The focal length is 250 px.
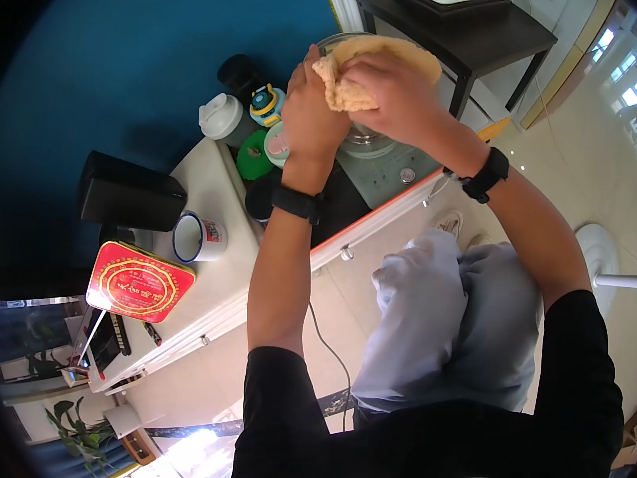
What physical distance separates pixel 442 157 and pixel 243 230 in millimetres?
311

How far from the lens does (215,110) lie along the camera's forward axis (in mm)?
368

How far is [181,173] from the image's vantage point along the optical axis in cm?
45.5

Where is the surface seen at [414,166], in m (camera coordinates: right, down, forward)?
(0.172, -0.133, 0.407)

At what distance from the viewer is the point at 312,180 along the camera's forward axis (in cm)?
25.9

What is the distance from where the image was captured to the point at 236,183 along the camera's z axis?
1.404 ft

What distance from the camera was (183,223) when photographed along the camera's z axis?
0.349 m

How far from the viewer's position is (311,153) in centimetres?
25.5

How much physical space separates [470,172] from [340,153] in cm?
30.8

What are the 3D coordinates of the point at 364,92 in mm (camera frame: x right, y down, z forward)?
(43, -148, 212)

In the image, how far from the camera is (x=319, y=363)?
0.821 meters

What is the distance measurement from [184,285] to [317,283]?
0.504 meters

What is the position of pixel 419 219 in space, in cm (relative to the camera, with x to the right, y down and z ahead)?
(33.1, -6.4, 75.5)

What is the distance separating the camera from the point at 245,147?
1.497 feet

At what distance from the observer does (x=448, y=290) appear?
0.260 metres
